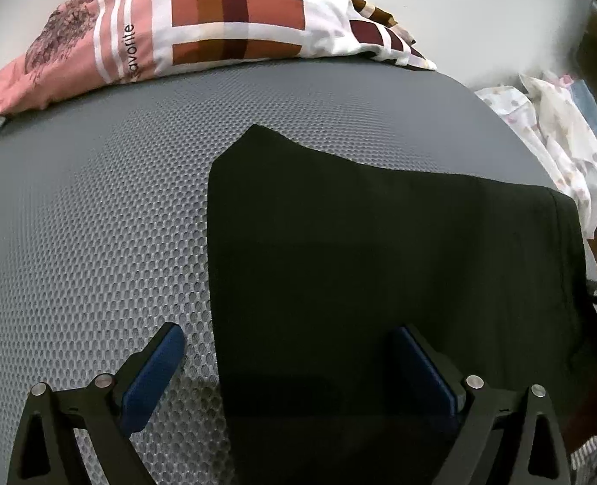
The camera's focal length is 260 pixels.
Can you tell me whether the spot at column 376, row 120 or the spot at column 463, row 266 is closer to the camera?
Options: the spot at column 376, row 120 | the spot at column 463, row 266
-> the spot at column 463, row 266
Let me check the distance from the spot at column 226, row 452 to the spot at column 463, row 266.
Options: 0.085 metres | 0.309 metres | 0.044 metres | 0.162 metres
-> 0.162 metres
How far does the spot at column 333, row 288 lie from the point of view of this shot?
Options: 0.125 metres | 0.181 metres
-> 0.125 metres
